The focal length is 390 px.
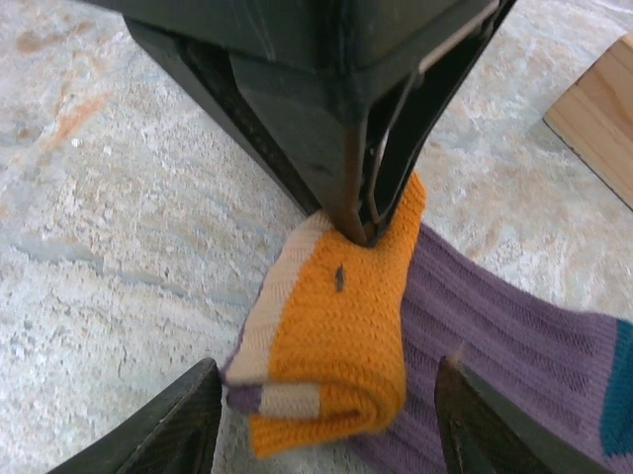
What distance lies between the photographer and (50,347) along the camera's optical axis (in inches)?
4.16

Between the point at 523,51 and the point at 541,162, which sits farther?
the point at 523,51

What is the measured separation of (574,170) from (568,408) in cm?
12.3

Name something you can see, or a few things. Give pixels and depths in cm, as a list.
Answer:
- orange roll (341, 337): 8.9 cm

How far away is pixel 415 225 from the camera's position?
123 millimetres

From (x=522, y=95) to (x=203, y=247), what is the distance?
0.635 ft

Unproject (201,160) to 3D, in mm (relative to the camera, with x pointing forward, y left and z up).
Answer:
(145, 45, 29)

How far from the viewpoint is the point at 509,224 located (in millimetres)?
167

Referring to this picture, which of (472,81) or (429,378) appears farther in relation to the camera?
(472,81)

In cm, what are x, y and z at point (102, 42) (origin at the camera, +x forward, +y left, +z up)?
(16.0, 9.1, 8.2)

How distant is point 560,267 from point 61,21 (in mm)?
234

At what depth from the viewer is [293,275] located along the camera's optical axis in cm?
9.9

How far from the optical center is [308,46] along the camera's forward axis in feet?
0.133

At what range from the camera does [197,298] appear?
0.398 ft

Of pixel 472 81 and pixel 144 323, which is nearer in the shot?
pixel 144 323

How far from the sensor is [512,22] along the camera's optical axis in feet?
0.824

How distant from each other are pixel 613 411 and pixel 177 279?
14.9 centimetres

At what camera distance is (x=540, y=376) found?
131 millimetres
